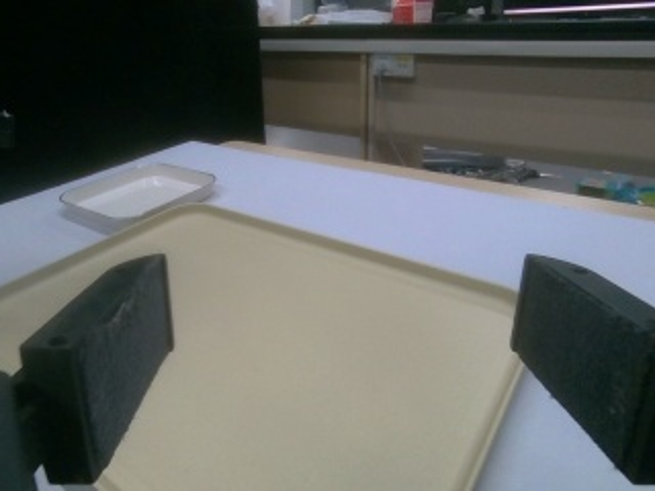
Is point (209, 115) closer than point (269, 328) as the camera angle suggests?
No

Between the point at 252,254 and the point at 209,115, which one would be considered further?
the point at 209,115

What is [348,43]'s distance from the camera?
1.05 meters

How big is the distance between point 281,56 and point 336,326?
996 millimetres

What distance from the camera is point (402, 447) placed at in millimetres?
256

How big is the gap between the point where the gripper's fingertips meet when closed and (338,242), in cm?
33.8

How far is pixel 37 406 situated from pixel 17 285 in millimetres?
404

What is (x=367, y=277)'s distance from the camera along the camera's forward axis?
1.370ft

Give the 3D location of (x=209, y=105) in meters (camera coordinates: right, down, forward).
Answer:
(-0.252, -0.299, 0.935)

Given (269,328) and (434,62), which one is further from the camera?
(434,62)

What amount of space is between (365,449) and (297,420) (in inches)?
1.76

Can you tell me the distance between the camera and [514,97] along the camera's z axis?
951 mm

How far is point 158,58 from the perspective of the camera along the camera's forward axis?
804 millimetres

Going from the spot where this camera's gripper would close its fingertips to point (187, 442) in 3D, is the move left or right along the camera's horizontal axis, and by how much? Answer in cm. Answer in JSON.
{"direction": "left", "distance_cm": 8.4}

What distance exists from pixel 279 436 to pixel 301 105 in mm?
1055

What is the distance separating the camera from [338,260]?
441mm

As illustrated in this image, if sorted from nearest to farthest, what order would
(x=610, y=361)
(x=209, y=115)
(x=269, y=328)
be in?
1. (x=610, y=361)
2. (x=269, y=328)
3. (x=209, y=115)

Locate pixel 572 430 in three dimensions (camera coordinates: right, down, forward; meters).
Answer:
(0.146, 0.111, 0.273)

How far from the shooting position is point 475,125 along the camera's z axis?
1.01 meters

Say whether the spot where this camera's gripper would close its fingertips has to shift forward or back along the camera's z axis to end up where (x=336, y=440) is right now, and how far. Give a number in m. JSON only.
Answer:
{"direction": "forward", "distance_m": 0.147}

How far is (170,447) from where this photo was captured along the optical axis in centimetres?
25.2

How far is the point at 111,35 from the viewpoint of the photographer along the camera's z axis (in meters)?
0.72

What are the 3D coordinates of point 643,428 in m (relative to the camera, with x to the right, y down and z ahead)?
(0.052, 0.030, 0.075)

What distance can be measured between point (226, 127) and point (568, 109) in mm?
715

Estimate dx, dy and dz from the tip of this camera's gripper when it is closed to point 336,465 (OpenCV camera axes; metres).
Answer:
(0.003, 0.116, 0.134)

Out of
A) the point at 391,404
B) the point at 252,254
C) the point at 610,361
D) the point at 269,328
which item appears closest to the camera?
the point at 610,361

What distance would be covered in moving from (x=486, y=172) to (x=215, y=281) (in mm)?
789
